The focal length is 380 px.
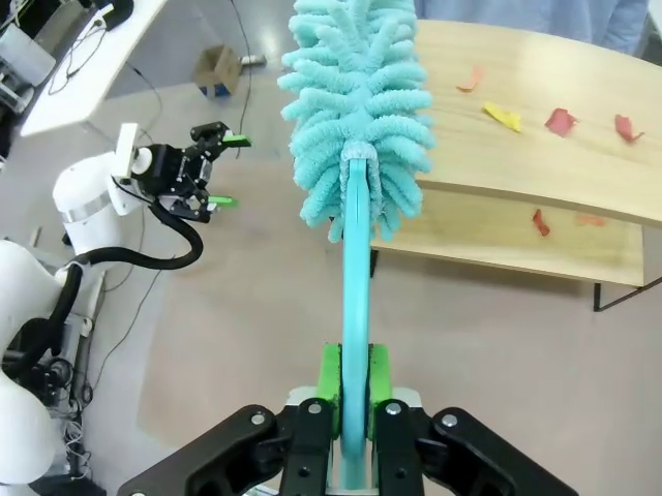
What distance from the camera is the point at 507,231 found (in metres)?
0.40

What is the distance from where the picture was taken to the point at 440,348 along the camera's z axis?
0.54 meters

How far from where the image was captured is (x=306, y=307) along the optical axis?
0.64 metres

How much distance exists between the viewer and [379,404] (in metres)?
0.10

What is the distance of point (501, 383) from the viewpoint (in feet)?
1.62

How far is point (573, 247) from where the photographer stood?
0.36 metres

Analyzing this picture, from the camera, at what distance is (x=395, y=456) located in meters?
0.08

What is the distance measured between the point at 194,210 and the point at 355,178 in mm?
496

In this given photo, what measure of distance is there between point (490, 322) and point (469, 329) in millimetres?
35

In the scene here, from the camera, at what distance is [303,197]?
0.71 m

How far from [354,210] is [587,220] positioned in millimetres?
376

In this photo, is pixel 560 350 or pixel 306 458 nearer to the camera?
pixel 306 458

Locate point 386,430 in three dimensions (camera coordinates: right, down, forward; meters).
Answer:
(0.017, 0.046, 0.092)

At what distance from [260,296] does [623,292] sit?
62.4cm

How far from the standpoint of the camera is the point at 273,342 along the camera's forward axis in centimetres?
65.0

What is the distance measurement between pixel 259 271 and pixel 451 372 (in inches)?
15.20

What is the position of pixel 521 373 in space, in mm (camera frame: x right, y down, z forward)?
(294, 170, 485)

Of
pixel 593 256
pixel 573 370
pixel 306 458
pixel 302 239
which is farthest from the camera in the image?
pixel 302 239

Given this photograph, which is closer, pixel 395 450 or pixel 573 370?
pixel 395 450

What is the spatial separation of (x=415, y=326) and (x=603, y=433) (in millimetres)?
355

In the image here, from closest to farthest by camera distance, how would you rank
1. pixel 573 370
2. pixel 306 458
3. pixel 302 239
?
pixel 306 458 → pixel 573 370 → pixel 302 239

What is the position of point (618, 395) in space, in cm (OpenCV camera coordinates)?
(44.2, 20.5, 41.1)

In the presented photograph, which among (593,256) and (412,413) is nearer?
(412,413)
